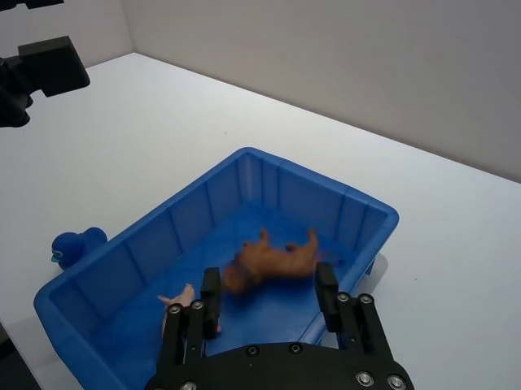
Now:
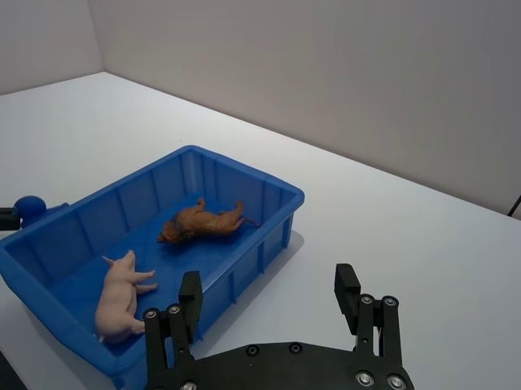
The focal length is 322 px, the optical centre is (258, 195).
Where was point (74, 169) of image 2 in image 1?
[114, 171]
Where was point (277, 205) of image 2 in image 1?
[357, 224]
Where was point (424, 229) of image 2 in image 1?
out of view
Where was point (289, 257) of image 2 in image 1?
[373, 288]
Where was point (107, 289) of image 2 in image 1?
hidden
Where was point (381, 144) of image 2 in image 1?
[470, 135]
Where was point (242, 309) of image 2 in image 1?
hidden
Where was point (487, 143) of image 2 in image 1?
out of view
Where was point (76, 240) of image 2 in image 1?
[125, 273]
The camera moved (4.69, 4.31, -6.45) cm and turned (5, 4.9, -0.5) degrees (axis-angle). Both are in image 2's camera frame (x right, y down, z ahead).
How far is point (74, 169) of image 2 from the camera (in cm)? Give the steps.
Same point in image 1: (114, 171)
Lens distortion: small
Without the rotation = (114, 171) rotated by (-5, -4.9, 0.5) degrees = (80, 197)
Shift in y = 197 - 169 = 28 px
Pixels from centre = 197 - 195 = 2 px
Depth = (focal length * move down - pixels from centre * move ahead) / shift = (322 * 4.31 - 2 * (-6.45)) / 28 = (1387.82 - (-12.9)) / 28 = 1400.72 / 28 = 50.0 cm
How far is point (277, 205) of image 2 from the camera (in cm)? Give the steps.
Same point in image 1: (357, 224)
Lens distortion: small
Without the rotation = (357, 224) rotated by (-5, -4.9, 0.5) degrees = (328, 252)
Shift in x = 328 - 277 = 51 px
Pixels from centre = 328 - 258 = 70 px
Depth = (focal length * move right - pixels from centre * move ahead) / shift = (322 * 4.69 - 70 * (-6.45)) / 51 = (1510.18 - (-451.5)) / 51 = 1961.68 / 51 = 38.5 cm
